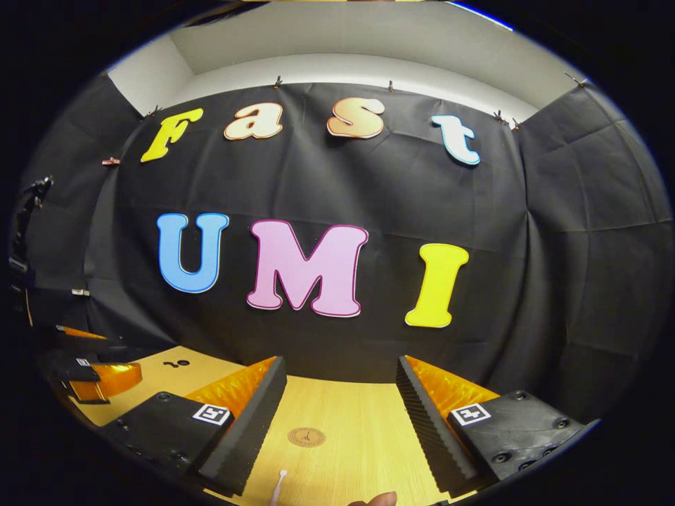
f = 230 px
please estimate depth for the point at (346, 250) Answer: The point at (346, 250) sits about 25.8 inches away.
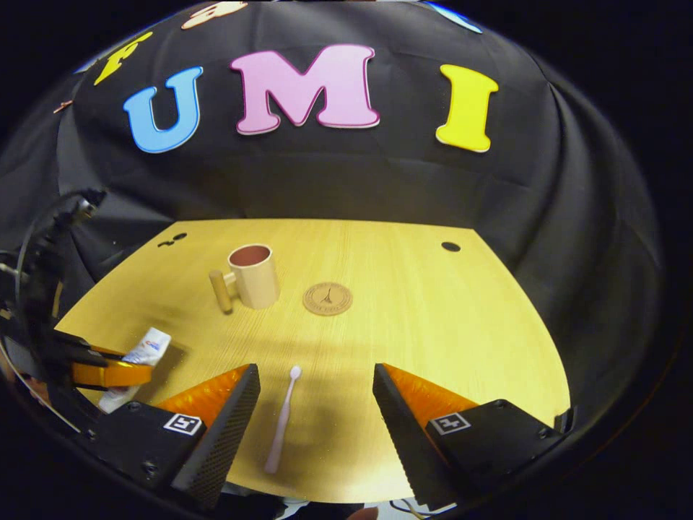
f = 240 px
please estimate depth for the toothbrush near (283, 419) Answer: The toothbrush near (283, 419) sits about 7.8 inches away.
